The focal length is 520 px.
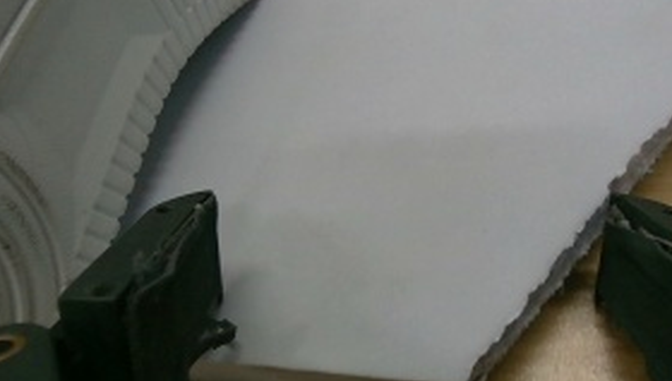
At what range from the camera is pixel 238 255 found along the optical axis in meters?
0.122

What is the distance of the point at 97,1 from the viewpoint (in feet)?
0.378

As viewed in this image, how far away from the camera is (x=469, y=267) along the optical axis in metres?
0.102

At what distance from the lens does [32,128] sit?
0.339 ft

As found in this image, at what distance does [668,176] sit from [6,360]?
5.08 inches

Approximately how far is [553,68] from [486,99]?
0.68 inches

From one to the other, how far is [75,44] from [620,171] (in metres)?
0.115

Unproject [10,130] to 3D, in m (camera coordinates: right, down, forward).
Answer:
(-0.060, -0.011, 0.099)

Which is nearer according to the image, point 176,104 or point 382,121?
point 382,121

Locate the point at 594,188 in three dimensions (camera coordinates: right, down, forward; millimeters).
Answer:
(52, 0, 102)

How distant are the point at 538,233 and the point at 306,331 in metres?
0.051

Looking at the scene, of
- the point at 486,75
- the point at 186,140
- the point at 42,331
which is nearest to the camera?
the point at 42,331

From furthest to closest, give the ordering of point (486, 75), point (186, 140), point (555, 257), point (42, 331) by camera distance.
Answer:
point (186, 140) → point (486, 75) → point (555, 257) → point (42, 331)

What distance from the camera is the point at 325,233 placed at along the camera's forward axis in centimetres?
11.7

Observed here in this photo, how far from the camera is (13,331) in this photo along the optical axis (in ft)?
0.222

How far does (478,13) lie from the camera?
0.138m

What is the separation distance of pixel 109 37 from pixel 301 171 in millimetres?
52

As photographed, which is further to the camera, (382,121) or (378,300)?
(382,121)

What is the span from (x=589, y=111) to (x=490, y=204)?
3.1 centimetres

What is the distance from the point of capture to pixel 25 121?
0.102 metres

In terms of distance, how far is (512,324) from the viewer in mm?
95

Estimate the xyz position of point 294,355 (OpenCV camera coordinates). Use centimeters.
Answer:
(-0.8, 3.3, 10.5)

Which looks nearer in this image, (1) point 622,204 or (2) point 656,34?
(1) point 622,204
